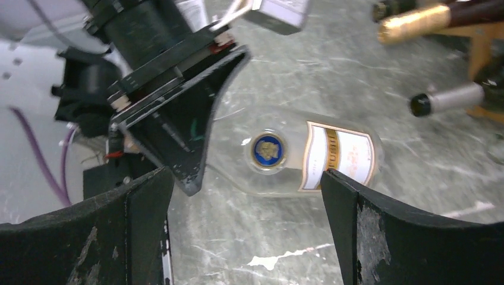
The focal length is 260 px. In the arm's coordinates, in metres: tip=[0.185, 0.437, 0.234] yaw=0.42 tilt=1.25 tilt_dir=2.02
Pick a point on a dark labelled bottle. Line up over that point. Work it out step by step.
Dark labelled bottle: at (482, 92)
Spot straight below the gripper: (267, 214)
Error right in the picture: about 0.253 m
Error up in the picture: about 0.123 m
Picture right, in the arm's axes = (cos(yaw), sin(yaw)) = (cos(0.42), sin(0.42)) = (0.913, 0.408)
Picture up, in the arm's axes = (-sin(yaw), cos(yaw)) = (-0.408, 0.913)
Move = error right * picture right + error up * picture up = 0.253 * (0.913, 0.408) + 0.123 * (-0.408, 0.913) = (0.181, 0.216) m
New position = tip + move = (0.185, 0.437) + (0.181, 0.216) = (0.366, 0.653) m
Distance to move = sqrt(0.181^2 + 0.216^2) = 0.282 m
Lined up already (within 0.02 m)? 0.282 >= 0.02, so no
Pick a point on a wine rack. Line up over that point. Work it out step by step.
Wine rack: at (484, 32)
Spot straight below the gripper: (267, 214)
Error right in the picture: about 0.279 m
Error up in the picture: about 0.205 m
Picture right, in the arm's axes = (cos(yaw), sin(yaw)) = (cos(0.42), sin(0.42)) = (0.913, 0.408)
Picture up, in the arm's axes = (-sin(yaw), cos(yaw)) = (-0.408, 0.913)
Move = error right * picture right + error up * picture up = 0.279 * (0.913, 0.408) + 0.205 * (-0.408, 0.913) = (0.171, 0.301) m
New position = tip + move = (0.185, 0.437) + (0.171, 0.301) = (0.356, 0.738) m
Distance to move = sqrt(0.171^2 + 0.301^2) = 0.346 m
Lined up already (within 0.02 m)? 0.346 >= 0.02, so no
